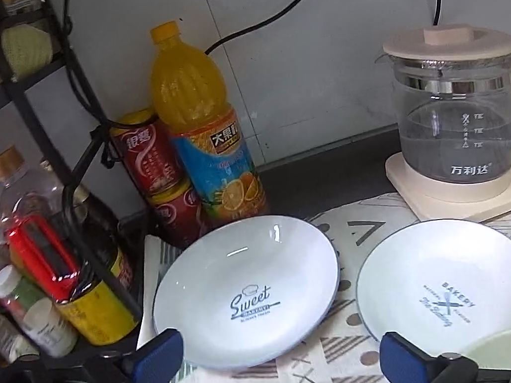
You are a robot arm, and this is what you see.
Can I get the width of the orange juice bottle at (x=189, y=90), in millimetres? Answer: 72 mm.
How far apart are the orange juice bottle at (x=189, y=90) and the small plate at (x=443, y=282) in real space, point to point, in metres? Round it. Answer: 0.31 m.
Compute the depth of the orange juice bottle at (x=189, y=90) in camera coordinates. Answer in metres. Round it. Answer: 0.34 m.
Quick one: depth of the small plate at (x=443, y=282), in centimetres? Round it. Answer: 33 cm.
